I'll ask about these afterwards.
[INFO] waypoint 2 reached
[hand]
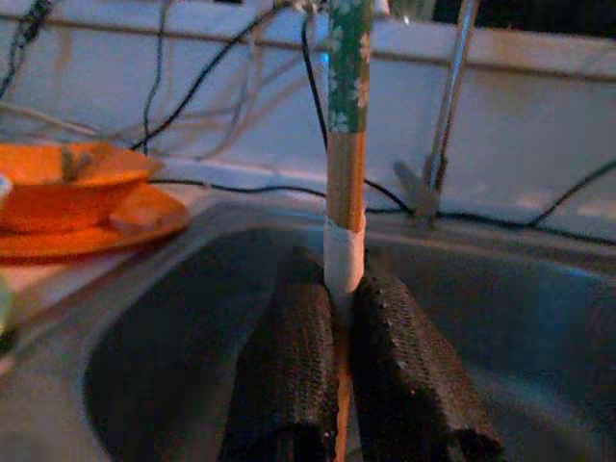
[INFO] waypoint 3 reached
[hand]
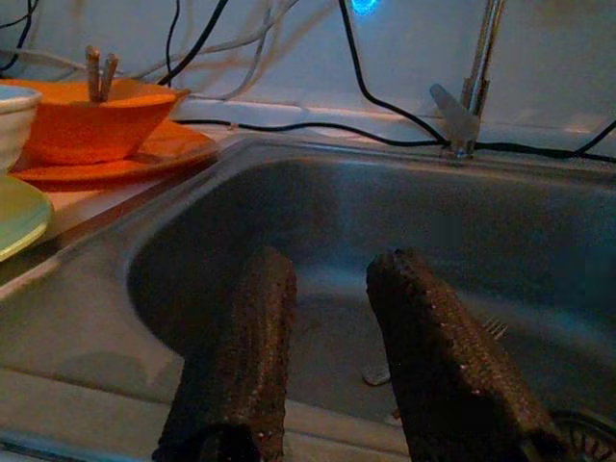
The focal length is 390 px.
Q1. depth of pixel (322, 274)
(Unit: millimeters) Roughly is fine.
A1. 441

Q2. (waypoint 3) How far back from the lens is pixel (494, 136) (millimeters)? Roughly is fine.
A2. 475

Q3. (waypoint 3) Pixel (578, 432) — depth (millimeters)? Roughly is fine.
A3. 334

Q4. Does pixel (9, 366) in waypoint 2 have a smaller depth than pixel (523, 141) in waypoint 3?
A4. Yes.

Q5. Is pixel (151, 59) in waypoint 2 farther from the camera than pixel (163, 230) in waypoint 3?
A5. Yes.

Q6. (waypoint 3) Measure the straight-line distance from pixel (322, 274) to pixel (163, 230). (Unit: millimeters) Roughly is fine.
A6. 235

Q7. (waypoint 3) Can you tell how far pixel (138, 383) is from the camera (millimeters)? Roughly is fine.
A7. 120

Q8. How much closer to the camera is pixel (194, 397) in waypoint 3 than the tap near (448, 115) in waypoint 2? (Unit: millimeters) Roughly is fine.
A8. 364

